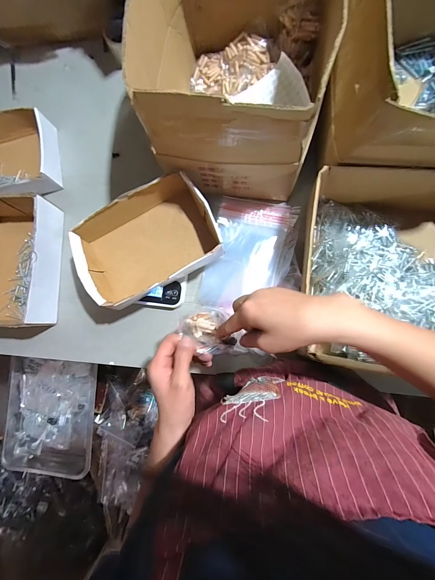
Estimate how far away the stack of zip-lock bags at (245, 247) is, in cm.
54.2
